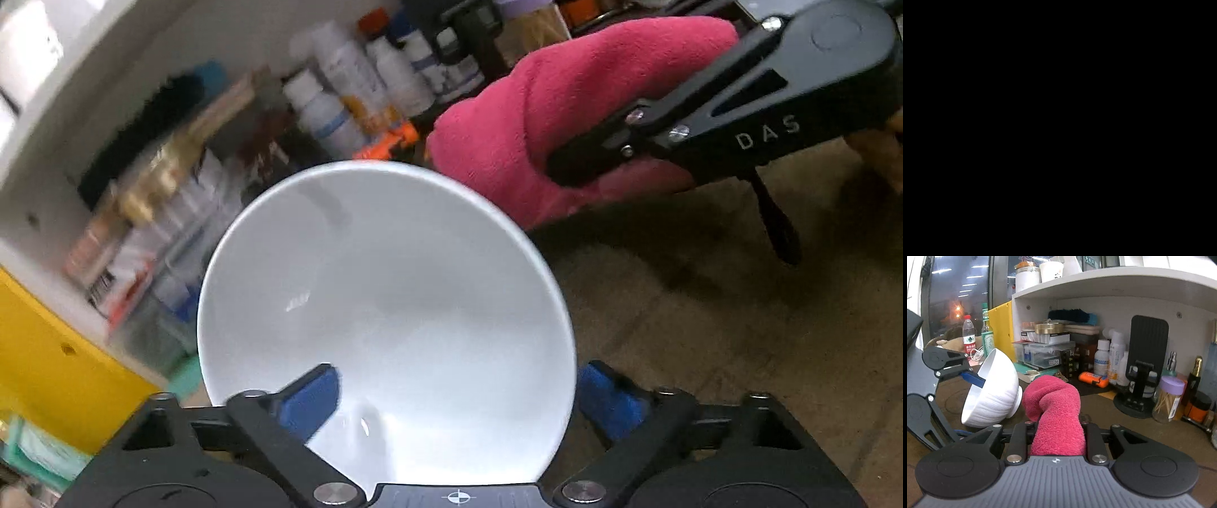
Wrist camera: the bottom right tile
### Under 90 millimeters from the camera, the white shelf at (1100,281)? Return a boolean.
False

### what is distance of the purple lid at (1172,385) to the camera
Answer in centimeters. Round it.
Around 17 centimeters.

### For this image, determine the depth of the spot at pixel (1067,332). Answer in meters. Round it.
Around 0.37 meters.

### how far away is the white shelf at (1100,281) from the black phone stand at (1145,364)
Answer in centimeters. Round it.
Around 17 centimeters.

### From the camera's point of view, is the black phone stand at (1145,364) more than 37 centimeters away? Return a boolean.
False

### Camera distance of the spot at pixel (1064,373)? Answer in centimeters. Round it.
Around 35 centimeters.

